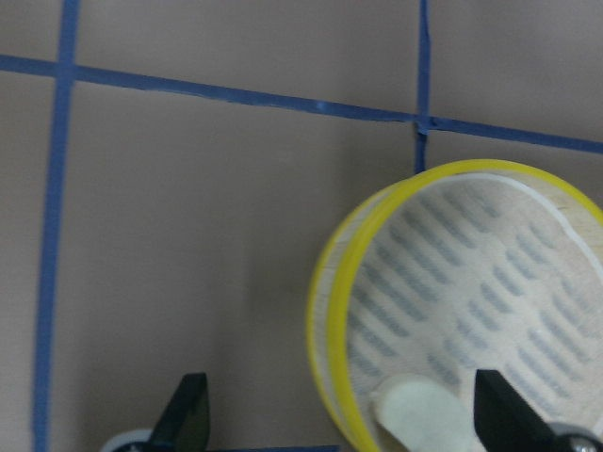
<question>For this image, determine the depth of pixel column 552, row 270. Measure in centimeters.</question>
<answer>approximately 30.7 cm</answer>
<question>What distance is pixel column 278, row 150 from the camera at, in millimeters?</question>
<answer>approximately 304 mm</answer>
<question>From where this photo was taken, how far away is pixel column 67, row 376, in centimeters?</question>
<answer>approximately 26.6 cm</answer>
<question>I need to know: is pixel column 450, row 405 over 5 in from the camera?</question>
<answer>yes</answer>
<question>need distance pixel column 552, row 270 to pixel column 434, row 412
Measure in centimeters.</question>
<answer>approximately 13.3 cm</answer>
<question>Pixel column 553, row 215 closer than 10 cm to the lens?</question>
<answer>no</answer>
